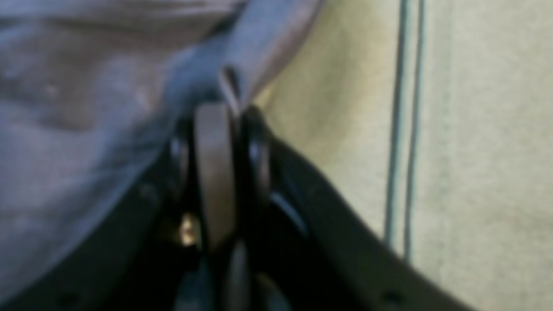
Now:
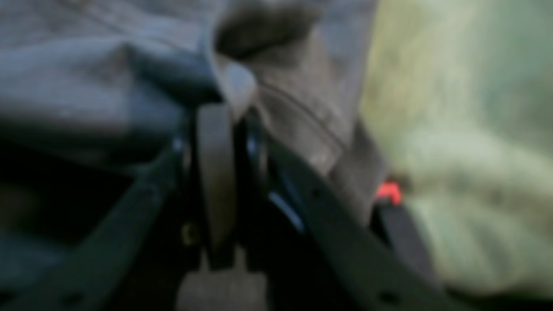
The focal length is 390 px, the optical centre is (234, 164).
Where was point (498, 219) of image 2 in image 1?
out of view
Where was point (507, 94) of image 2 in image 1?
out of view
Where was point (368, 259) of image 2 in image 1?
on the gripper
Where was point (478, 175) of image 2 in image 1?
out of view
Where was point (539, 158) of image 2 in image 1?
out of view
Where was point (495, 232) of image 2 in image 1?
out of view
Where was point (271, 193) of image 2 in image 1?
on the gripper
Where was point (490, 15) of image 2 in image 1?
out of view
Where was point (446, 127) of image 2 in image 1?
out of view
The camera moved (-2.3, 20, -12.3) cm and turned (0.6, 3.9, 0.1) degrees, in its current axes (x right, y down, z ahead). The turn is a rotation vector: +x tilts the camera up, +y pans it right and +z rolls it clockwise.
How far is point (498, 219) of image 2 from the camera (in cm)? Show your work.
In image 1: out of view, so can't triangulate
Depth ≈ 19.1 cm
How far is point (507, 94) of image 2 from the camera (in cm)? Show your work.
In image 1: out of view, so can't triangulate
Depth ≈ 20.8 cm
